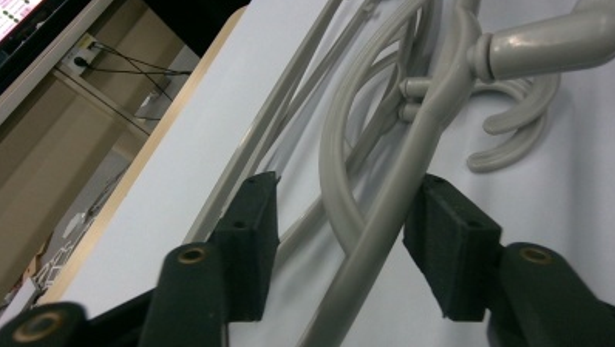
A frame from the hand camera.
<question>Give me the depth of the spot at pixel x=583, y=121. Report lengths in m. A rough figure will do. Format: JSON</question>
<answer>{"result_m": 0.17}</answer>
<question>What is the distance between the camera and the spot at pixel x=61, y=216 in m? A rough figure will do. Format: JSON</question>
<answer>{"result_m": 1.39}</answer>
<question>Which lies at a shorter distance from the camera: the spot at pixel x=110, y=162 or the spot at pixel x=589, y=90? Format: JSON</question>
<answer>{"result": "spot at pixel x=589, y=90"}</answer>
<question>Where along the depth axis is the spot at pixel x=150, y=282, counting from the camera in m? A rough figure will do. Format: JSON</question>
<answer>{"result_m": 0.29}</answer>
<question>does the camera sit more than 0.03 m from the spot at pixel x=575, y=64
Format: JSON</question>
<answer>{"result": true}</answer>
<question>Give me the depth of the spot at pixel x=476, y=71. Report lengths in m. A rough figure will do. Format: JSON</question>
<answer>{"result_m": 0.09}</answer>
